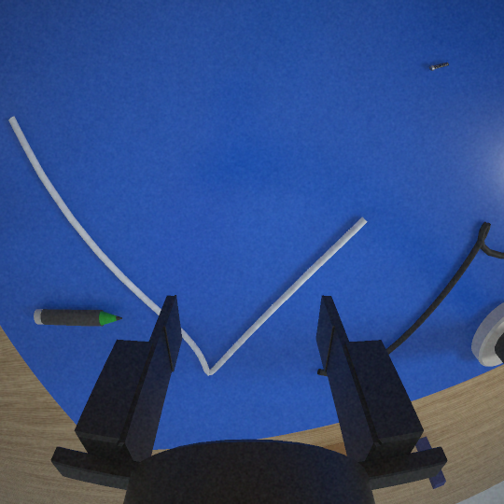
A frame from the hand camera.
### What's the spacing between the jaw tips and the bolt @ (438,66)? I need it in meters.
Approx. 0.220 meters

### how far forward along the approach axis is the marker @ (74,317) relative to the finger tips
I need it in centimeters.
Approx. 9.8 centimeters

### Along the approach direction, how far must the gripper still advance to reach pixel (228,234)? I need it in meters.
Approx. 0.115 meters

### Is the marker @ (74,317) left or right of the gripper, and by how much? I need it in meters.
0.154 meters to the left

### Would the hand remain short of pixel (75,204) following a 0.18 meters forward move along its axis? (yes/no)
No

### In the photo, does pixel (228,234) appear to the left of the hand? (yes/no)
Yes

